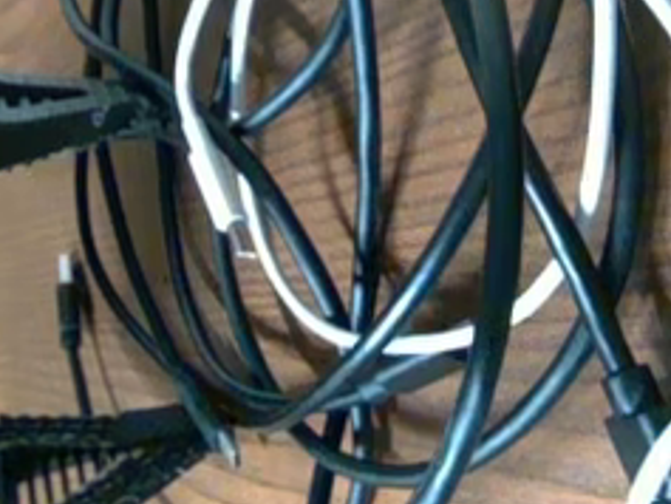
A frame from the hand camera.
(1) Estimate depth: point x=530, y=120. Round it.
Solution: 16 cm.
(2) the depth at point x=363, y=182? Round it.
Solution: 19 cm.
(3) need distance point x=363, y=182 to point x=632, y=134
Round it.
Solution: 6 cm.
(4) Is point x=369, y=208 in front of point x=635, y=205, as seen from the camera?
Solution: No.
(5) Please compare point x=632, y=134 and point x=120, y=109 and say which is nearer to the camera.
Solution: Point x=632, y=134.
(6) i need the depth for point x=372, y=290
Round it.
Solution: 19 cm.
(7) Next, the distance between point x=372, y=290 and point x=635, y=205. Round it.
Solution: 6 cm.
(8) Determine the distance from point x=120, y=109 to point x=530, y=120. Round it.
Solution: 8 cm.
